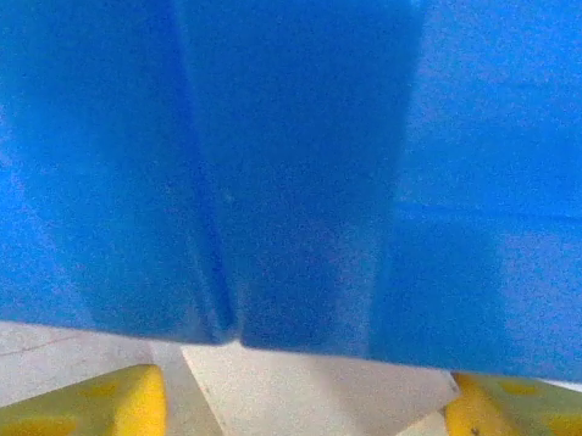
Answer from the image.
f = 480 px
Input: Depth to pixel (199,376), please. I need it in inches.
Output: roughly 3.8 in
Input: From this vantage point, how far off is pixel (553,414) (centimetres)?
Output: roughly 6.9 cm
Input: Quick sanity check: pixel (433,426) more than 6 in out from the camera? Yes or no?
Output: no
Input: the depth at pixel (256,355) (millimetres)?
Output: roughly 97 mm
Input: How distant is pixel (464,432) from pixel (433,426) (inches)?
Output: roughly 0.3 in
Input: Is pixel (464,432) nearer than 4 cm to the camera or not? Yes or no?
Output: no
